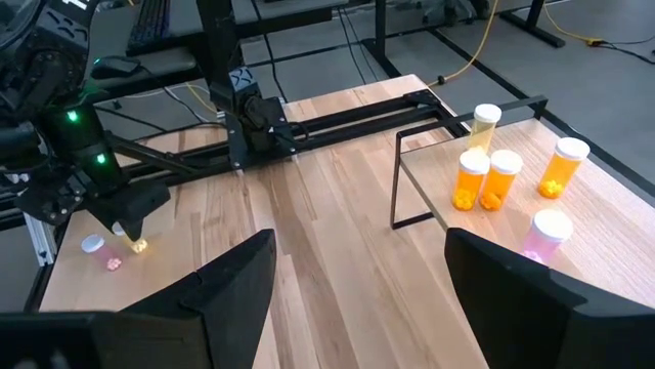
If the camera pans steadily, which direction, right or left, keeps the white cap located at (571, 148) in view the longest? Right.
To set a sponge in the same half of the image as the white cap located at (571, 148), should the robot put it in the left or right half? Right.
